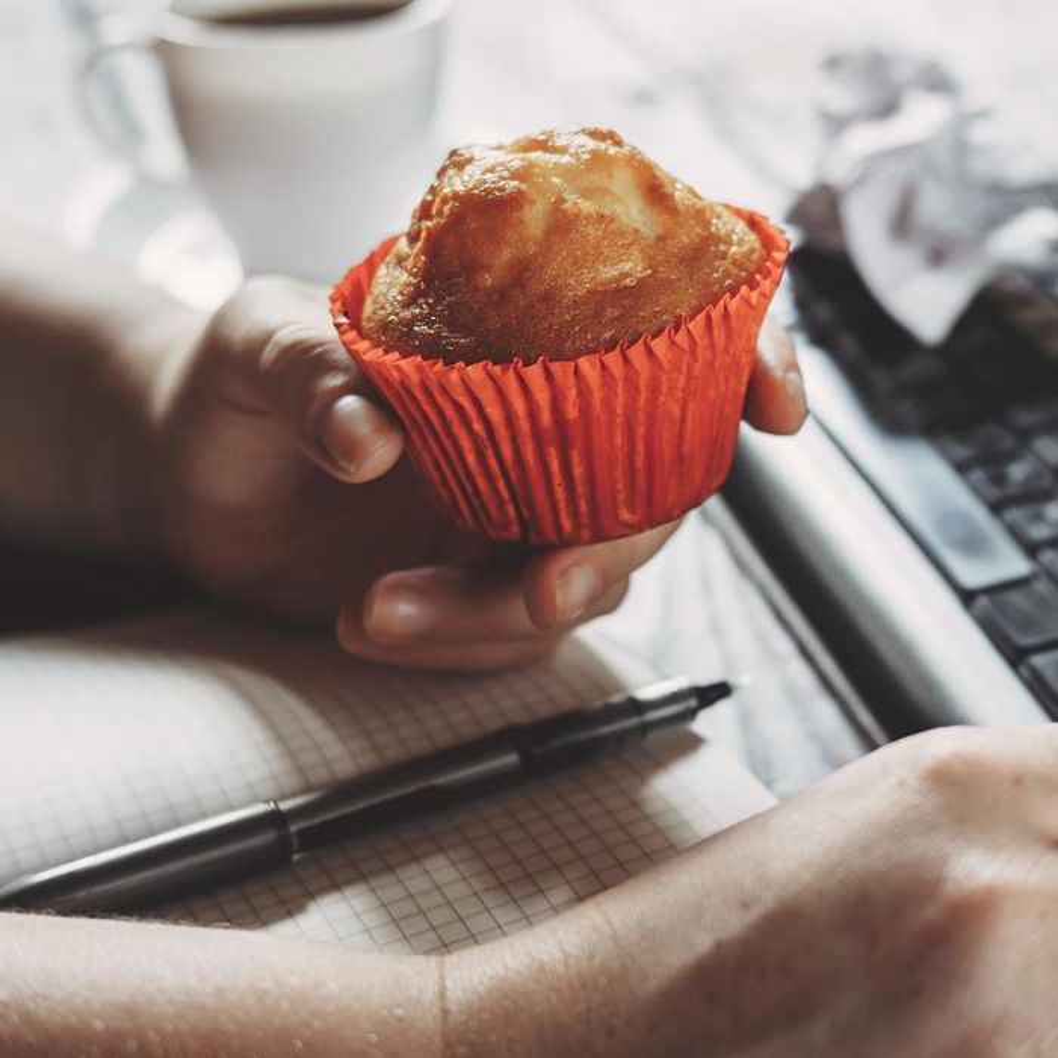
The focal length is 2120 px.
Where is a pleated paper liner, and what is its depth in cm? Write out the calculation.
Pixel: (576, 417)
Opposite edges: (408, 436), (744, 399)
Span in pixels = √((744 - 408)² + (436 - 399)²) = 338 px
Real span ≈ 5.7 cm
Distance from the camera = focal length · real span / span in pixels = 2120 · 5.7 / 338 = 35.8 cm
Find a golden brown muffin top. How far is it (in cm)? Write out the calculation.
Pixel: (552, 253)
Opposite edges: (374, 280), (742, 222)
Span in pixels = √((742 - 374)² + (280 - 222)²) = 373 px
Real span ≈ 6.1 cm
Distance from the camera = focal length · real span / span in pixels = 2120 · 6.1 / 373 = 34.7 cm
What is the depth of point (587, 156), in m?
0.349
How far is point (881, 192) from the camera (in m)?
0.501
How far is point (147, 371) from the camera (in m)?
0.448
